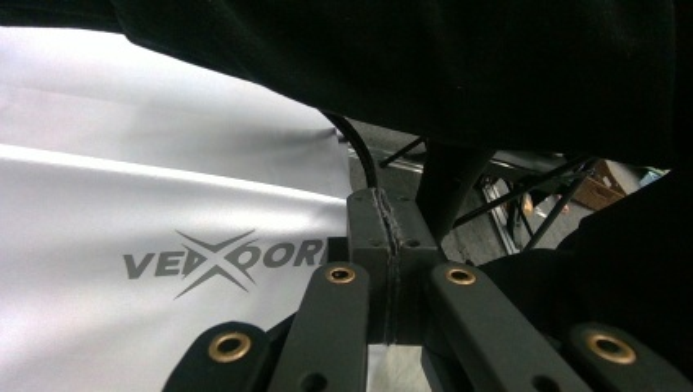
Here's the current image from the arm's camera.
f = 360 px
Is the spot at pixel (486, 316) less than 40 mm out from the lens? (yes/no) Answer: No
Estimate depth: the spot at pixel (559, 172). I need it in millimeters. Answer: 868 mm
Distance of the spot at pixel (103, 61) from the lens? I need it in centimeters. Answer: 28.2 cm
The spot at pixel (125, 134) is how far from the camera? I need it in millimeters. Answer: 241 mm
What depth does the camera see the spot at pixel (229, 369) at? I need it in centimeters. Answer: 5.2 cm
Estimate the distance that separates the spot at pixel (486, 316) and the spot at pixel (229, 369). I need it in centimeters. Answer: 4.3 cm
